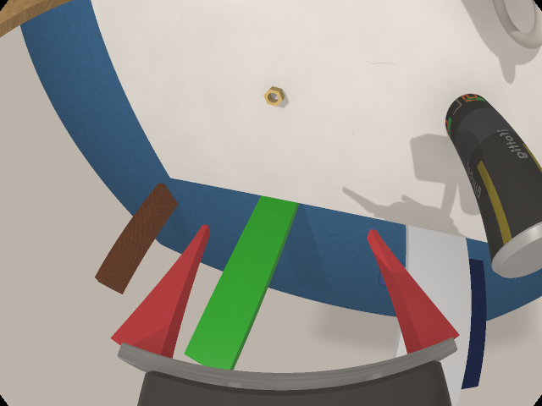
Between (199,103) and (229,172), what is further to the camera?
(229,172)

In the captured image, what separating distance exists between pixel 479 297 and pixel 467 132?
2166 millimetres

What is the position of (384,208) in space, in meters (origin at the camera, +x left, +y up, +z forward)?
(-0.145, -0.007, 0.237)

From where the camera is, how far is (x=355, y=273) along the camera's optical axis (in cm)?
226.1

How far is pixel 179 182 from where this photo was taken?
6.707 feet

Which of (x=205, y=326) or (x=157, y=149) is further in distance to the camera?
(x=205, y=326)

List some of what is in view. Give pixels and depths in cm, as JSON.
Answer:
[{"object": "nut", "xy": [271, 99], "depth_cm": 17.9}, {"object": "can", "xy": [490, 183], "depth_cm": 6.4}]

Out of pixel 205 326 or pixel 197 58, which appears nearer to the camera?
pixel 197 58

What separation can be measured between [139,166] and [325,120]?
2580 millimetres

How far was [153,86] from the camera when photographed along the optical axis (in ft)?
0.684

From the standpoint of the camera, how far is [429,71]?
0.103 meters

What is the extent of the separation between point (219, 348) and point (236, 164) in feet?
3.587

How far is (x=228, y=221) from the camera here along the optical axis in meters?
2.324

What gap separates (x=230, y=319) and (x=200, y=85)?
3.796 feet

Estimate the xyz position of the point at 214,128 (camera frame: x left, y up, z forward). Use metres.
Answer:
(0.069, 0.091, 0.237)

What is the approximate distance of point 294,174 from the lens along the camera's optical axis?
0.252 m

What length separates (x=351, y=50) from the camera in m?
0.121

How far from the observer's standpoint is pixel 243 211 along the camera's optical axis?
2.015 m
